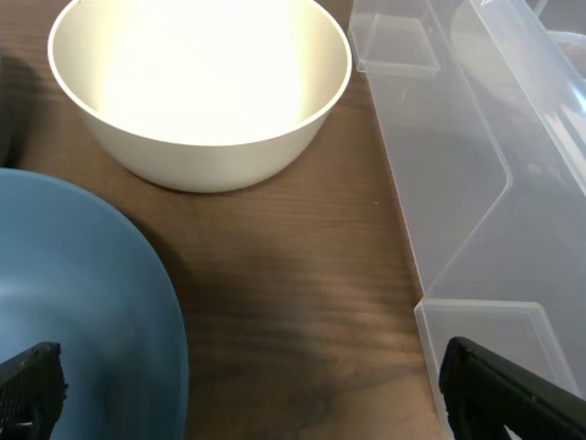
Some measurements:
If this photo were printed on thin paper and viewed from the front, which side would the grey bowl near (1, 263) be on, right or left? -> Left
If air were blown at the grey bowl near (1, 263) from the outside inward toward the photo's middle, which way would the grey bowl near (1, 263) be pushed, left or right? -> Right
